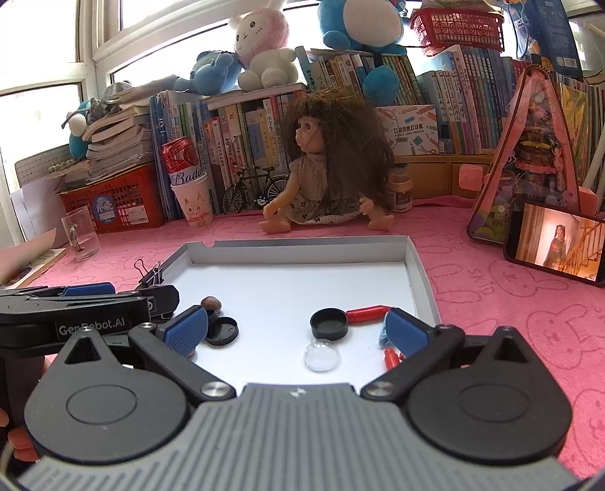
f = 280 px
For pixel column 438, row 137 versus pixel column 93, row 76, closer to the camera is pixel column 438, row 137.
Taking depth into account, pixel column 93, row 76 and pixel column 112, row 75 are 79 mm apart.
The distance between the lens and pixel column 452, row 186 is 482 mm.
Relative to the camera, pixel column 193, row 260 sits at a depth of 391 mm.
